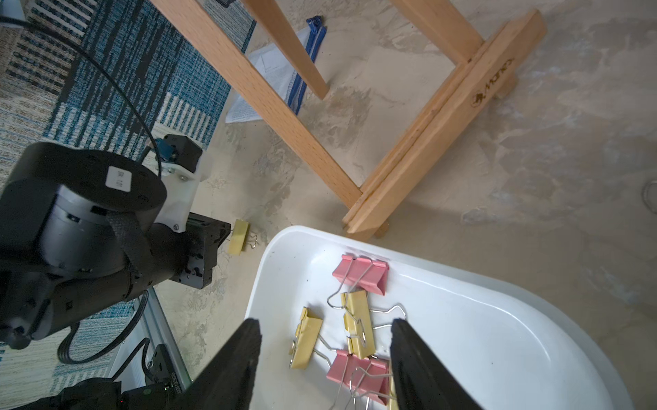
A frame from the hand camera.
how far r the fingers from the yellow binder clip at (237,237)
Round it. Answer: 0.31 m
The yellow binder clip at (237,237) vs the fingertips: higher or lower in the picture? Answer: higher
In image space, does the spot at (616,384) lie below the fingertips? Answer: yes
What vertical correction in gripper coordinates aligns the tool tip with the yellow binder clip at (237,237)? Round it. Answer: down by 0.12 m
